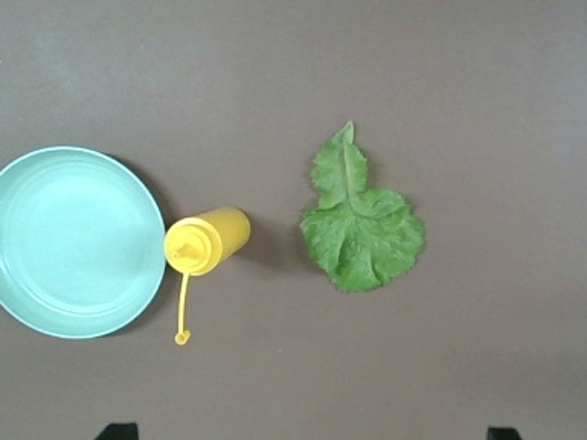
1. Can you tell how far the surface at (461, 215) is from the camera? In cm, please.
It's roughly 59.3 cm from the lens.
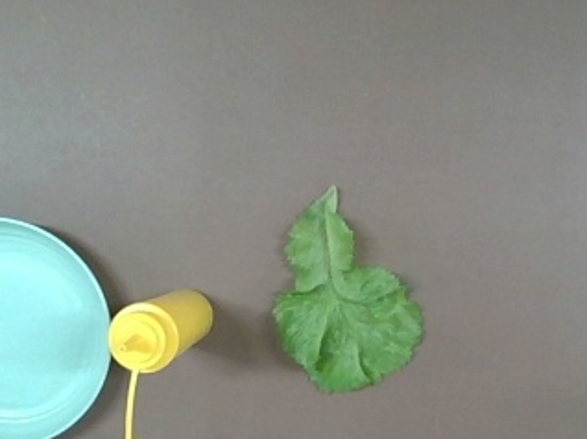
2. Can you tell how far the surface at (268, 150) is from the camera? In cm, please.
It's roughly 61.3 cm from the lens.
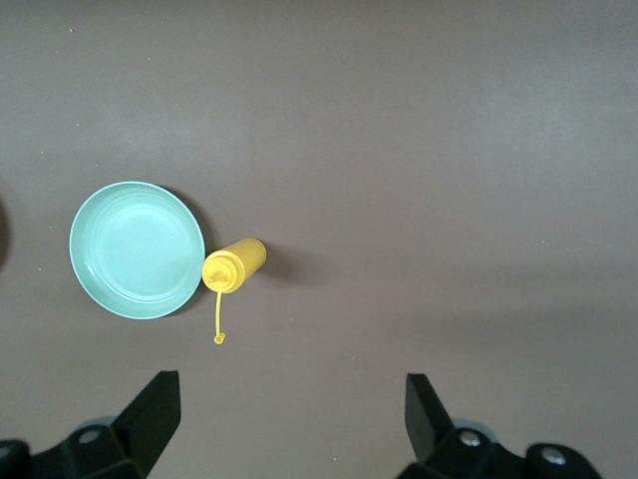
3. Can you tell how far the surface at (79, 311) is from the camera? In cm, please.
It's roughly 59.2 cm from the lens.
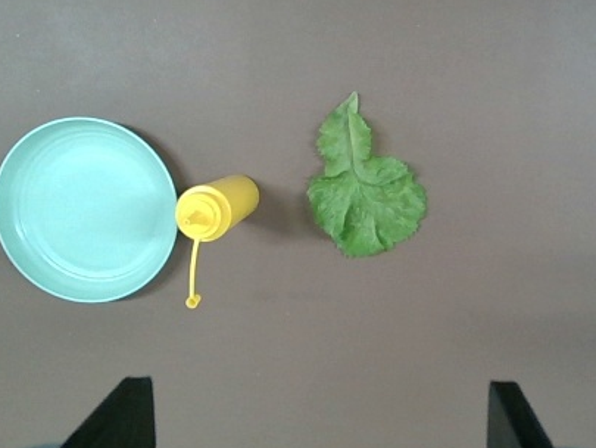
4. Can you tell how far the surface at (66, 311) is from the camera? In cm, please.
It's roughly 68.1 cm from the lens.
